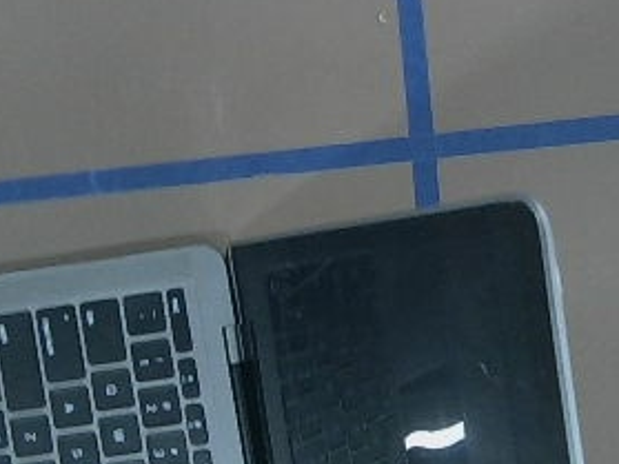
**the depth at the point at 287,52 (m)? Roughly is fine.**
0.42

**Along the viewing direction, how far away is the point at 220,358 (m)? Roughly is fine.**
0.42

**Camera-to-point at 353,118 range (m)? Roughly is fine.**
0.42

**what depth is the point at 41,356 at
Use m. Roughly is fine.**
0.44

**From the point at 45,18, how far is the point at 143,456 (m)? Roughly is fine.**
0.19

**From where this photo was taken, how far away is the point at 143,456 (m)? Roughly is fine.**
0.43

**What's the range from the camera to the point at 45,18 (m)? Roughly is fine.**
0.44

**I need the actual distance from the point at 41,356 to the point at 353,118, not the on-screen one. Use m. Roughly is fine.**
0.16

